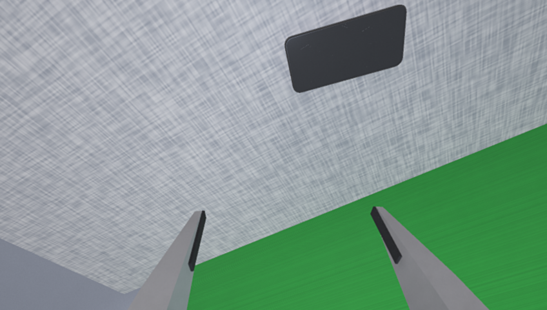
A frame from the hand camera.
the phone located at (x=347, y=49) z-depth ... 0.299 m
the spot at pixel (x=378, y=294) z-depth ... 0.528 m
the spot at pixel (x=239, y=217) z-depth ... 0.481 m
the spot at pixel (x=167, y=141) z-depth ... 0.362 m
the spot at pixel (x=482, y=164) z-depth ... 0.627 m
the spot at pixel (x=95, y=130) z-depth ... 0.341 m
